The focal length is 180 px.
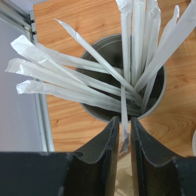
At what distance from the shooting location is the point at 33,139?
43.1cm

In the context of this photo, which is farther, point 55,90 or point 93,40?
point 93,40

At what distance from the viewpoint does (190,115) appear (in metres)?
0.31

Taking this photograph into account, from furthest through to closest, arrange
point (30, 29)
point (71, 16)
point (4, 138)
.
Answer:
point (30, 29) → point (71, 16) → point (4, 138)

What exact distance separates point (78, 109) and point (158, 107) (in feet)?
0.54

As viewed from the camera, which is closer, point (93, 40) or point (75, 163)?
point (75, 163)

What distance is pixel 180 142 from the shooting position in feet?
1.02

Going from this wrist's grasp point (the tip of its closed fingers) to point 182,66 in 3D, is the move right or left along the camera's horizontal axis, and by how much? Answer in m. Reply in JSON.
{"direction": "right", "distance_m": 0.138}

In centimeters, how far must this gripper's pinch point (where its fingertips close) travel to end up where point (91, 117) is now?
22.9

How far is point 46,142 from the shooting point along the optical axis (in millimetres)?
440

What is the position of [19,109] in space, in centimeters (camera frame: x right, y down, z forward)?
(-16.7, 2.5, 41.5)

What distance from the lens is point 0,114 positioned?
14.50 inches

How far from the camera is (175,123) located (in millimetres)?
316

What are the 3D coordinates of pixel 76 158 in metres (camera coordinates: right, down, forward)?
(-0.004, 0.013, 0.038)

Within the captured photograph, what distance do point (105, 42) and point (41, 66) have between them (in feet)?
0.31

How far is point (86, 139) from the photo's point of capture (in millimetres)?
372

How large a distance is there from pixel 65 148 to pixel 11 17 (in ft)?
1.04

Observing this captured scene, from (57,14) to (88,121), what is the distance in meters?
0.25

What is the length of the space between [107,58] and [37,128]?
0.29 meters

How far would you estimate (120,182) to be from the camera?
29.3 cm

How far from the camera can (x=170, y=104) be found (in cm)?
32.1

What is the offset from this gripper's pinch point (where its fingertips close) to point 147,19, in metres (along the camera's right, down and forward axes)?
(0.023, -0.093, 0.011)

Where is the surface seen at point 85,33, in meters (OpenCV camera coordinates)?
(-0.024, -0.138, 0.389)

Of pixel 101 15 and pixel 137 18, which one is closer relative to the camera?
pixel 137 18

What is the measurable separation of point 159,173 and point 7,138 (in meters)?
0.38

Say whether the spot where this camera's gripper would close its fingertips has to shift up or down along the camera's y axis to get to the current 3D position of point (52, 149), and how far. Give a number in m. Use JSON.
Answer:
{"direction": "down", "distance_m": 0.094}

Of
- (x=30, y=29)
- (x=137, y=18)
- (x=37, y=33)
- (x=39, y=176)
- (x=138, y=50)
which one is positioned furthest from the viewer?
(x=30, y=29)
